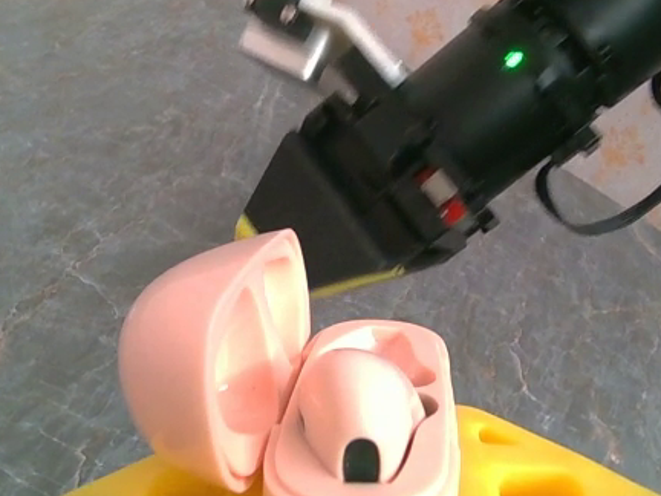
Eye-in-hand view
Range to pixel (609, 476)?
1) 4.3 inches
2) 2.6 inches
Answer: 2
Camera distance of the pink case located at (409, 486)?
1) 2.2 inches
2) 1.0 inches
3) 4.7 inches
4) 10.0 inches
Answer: 1
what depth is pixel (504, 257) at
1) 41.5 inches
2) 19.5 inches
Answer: 2
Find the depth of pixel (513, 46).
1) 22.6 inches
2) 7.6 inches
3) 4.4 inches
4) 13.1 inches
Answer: 2
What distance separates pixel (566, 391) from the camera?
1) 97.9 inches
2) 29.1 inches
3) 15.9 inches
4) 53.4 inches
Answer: 3
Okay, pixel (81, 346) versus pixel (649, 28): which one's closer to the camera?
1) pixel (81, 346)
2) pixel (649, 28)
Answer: 2
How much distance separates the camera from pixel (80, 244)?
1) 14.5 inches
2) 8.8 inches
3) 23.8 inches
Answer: 1
